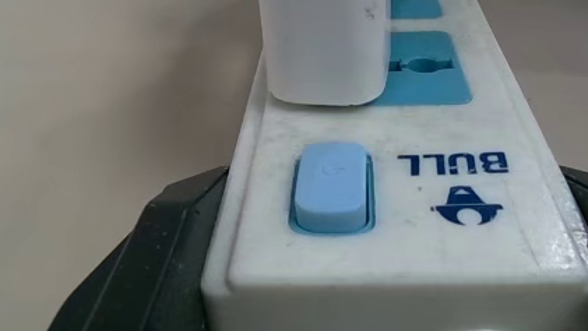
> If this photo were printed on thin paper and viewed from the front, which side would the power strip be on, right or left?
right
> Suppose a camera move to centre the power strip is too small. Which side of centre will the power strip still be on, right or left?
right
